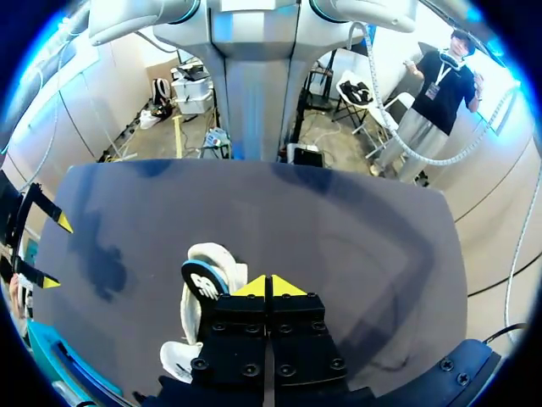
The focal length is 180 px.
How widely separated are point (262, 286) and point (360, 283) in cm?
30.0

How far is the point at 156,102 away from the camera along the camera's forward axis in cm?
193.3

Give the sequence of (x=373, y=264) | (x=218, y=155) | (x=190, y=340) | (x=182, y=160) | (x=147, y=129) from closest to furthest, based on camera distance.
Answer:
(x=190, y=340) → (x=373, y=264) → (x=182, y=160) → (x=218, y=155) → (x=147, y=129)

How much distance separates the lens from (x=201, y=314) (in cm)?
23.1

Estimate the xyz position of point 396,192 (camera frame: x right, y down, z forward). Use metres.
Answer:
(0.377, -0.044, 0.434)

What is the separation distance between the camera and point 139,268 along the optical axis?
286 mm

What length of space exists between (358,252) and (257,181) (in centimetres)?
27.8

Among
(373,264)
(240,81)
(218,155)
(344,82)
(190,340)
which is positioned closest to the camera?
(190,340)

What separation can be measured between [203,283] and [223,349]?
0.170 m

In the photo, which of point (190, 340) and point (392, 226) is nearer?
point (190, 340)

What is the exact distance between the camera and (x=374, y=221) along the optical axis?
1.243 feet

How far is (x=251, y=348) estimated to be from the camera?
55 millimetres

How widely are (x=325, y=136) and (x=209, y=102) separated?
1490 mm

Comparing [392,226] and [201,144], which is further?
[201,144]

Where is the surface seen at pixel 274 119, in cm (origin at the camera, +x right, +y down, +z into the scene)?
(2.1, -35.6, 66.0)

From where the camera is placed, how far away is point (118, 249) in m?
0.298

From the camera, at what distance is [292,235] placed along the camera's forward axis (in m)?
0.352

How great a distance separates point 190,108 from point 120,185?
6.318ft

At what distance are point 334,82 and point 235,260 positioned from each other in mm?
2839

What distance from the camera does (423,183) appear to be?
153.9cm

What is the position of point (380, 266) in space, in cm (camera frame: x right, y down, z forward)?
(24.3, 12.9, 32.2)

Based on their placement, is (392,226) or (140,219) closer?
(140,219)

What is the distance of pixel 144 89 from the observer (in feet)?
5.728
